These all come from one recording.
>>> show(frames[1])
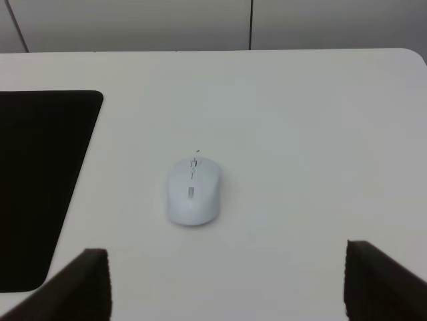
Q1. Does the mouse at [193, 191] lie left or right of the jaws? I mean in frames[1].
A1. Left

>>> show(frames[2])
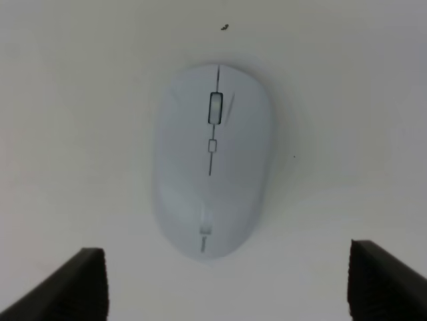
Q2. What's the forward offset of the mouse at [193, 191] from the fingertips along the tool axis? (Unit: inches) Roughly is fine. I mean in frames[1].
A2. 11 inches

